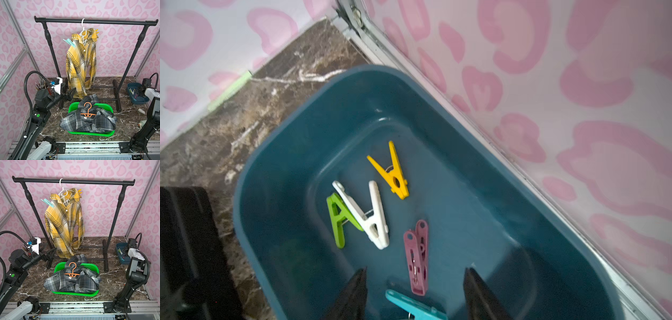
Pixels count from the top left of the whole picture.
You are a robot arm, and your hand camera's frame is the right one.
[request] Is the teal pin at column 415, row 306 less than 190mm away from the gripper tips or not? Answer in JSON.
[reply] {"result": true}
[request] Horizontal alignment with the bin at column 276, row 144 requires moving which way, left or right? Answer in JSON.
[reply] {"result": "left"}
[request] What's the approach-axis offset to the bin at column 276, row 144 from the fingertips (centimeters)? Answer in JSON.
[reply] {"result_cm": 7.0}
